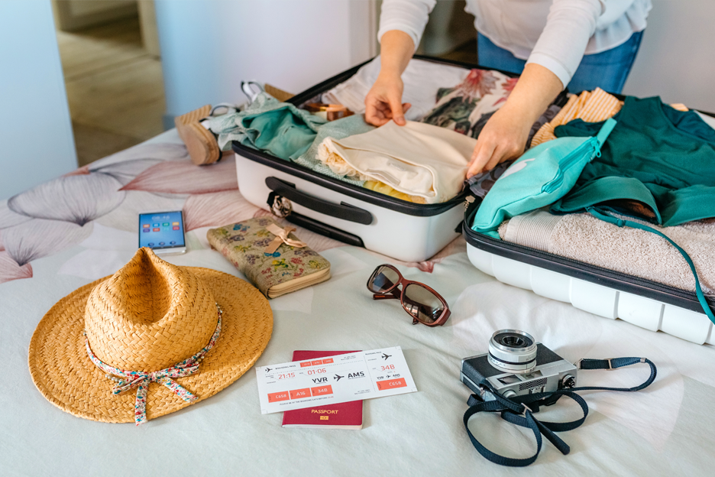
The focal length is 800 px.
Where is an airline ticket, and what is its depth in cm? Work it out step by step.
Location: (334, 380)
Endpoints: (259, 391), (409, 369)
Span in the image = sqrt((409 - 259)^2 + (391 - 369)^2) = 152 px
True span ≈ 19.0 cm
Distance = focal length * true span / span in the image = 800 * 19.0 / 152 = 100.0 cm
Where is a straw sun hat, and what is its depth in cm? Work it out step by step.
Location: (148, 340)
Endpoints: (31, 370), (270, 310)
Span in the image = sqrt((270 - 31)^2 + (370 - 310)^2) = 246 px
True span ≈ 30.5 cm
Distance = focal length * true span / span in the image = 800 * 30.5 / 246 = 99.2 cm
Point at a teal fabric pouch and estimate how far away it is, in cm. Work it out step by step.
Location: (538, 178)
Endpoints: (472, 227), (616, 121)
Span in the image = sqrt((616 - 472)^2 + (227 - 121)^2) = 179 px
True span ≈ 25.6 cm
Distance = focal length * true span / span in the image = 800 * 25.6 / 179 = 114.4 cm
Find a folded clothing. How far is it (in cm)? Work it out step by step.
Location: (403, 159)
Endpoints: (318, 151), (466, 163)
Span in the image = sqrt((466 - 318)^2 + (163 - 151)^2) = 148 px
True span ≈ 23.2 cm
Distance = focal length * true span / span in the image = 800 * 23.2 / 148 = 125.4 cm
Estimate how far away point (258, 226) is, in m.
1.29
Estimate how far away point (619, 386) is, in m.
1.00
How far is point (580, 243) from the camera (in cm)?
108.5
